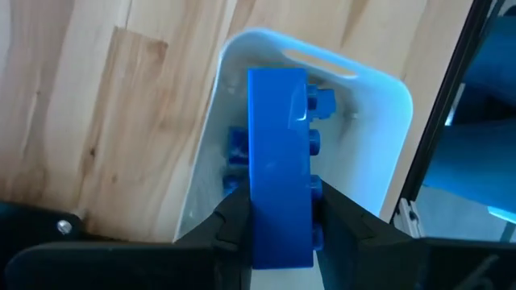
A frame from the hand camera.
* **measured depth of the long blue brick:** 8.5 cm
* **the long blue brick width (real):** 2.0 cm
* **the long blue brick max extent:** 6.5 cm
